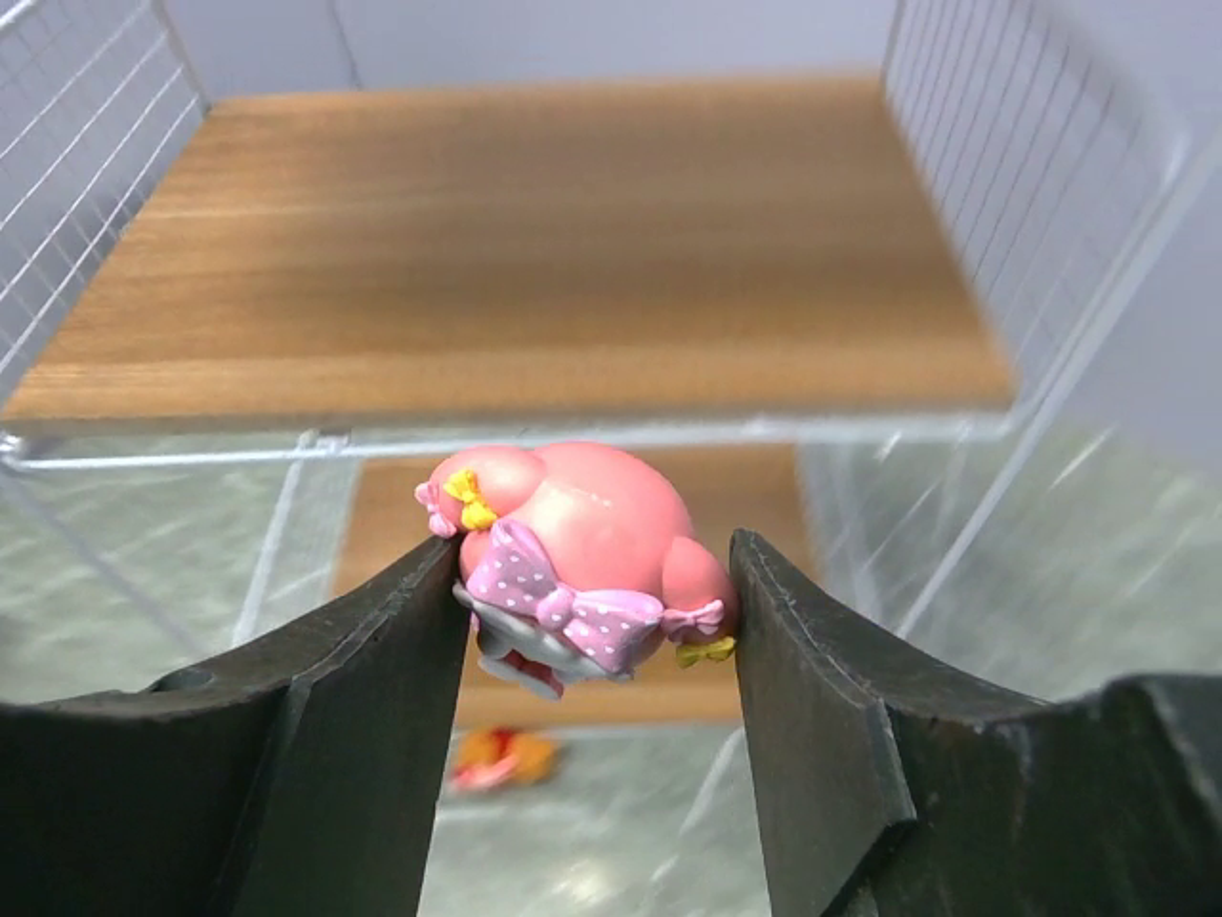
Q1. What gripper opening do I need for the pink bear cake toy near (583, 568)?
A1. Probably around 39 mm.

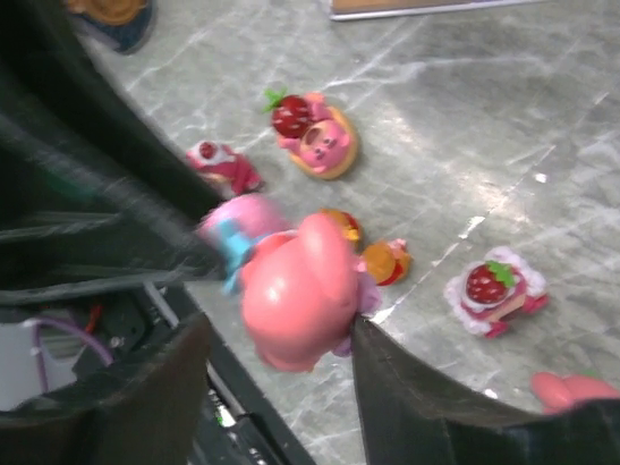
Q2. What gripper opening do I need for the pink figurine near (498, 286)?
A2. Probably around 51 mm.

